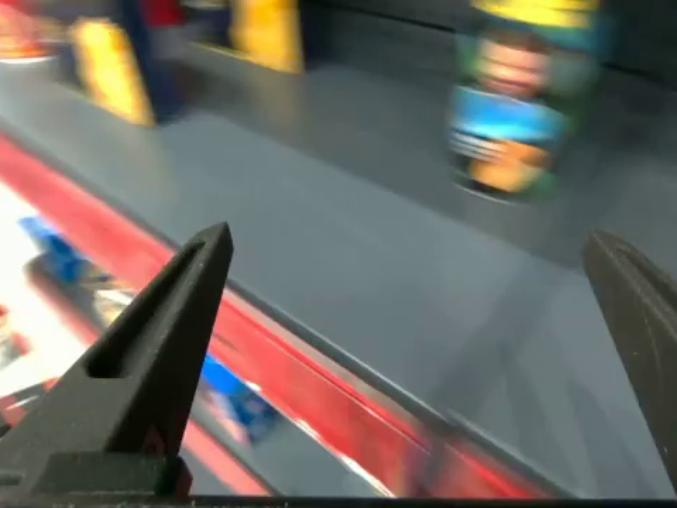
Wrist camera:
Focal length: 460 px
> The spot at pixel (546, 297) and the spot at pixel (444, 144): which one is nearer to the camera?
spot at pixel (546, 297)
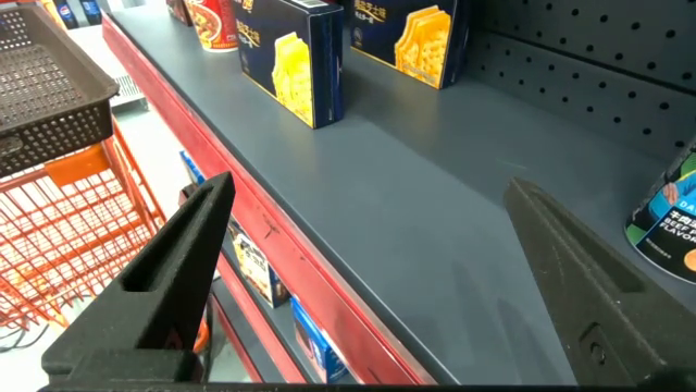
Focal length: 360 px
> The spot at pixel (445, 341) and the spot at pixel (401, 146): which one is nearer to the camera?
spot at pixel (445, 341)
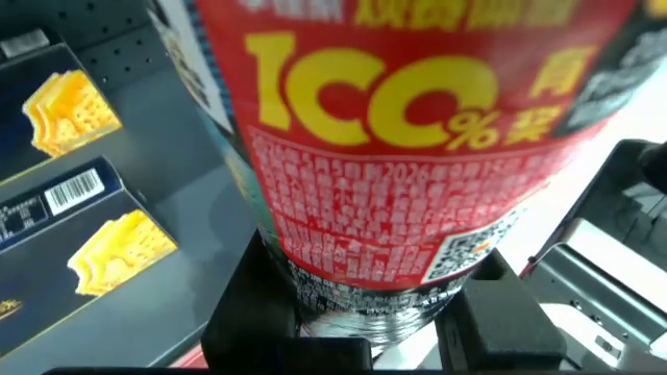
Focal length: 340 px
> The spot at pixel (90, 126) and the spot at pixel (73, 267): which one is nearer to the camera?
spot at pixel (73, 267)
